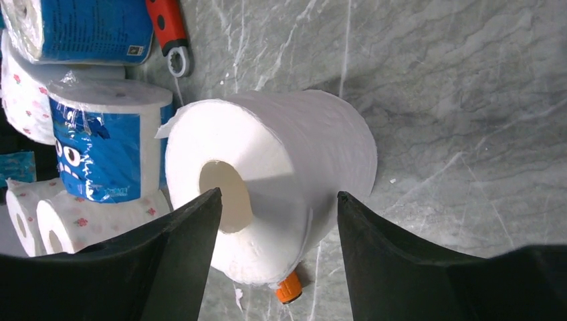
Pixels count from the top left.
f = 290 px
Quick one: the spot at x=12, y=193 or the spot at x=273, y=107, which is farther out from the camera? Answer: The spot at x=12, y=193 sits farther back.
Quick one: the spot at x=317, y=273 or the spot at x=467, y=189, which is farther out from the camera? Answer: The spot at x=317, y=273 sits farther back.
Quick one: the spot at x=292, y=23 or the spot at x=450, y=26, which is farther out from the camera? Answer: The spot at x=292, y=23 sits farther back.
